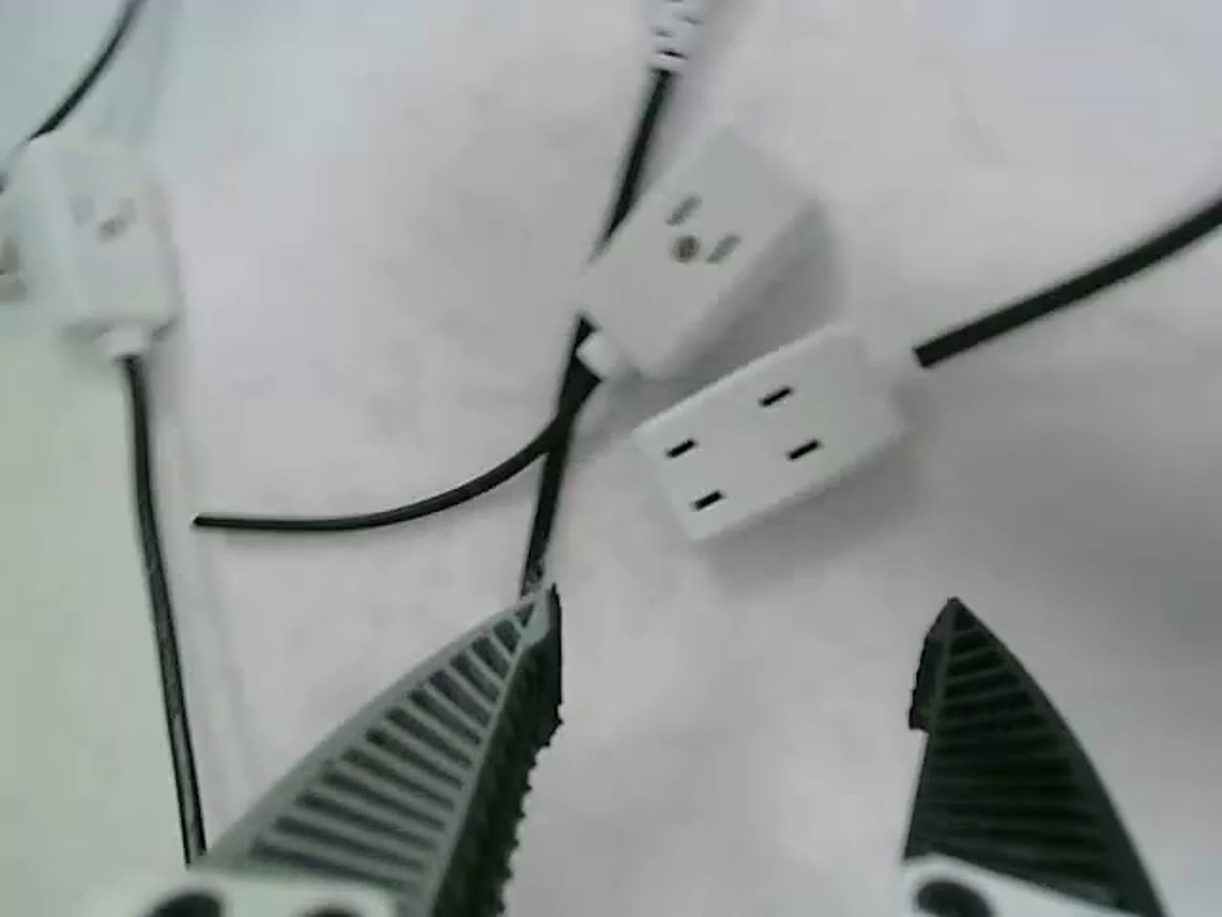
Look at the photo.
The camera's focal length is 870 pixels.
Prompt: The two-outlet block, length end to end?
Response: Probably 47 millimetres.

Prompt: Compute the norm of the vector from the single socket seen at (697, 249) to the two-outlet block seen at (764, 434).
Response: My estimate is 39 millimetres.

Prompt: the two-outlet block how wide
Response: 27 millimetres, roughly.

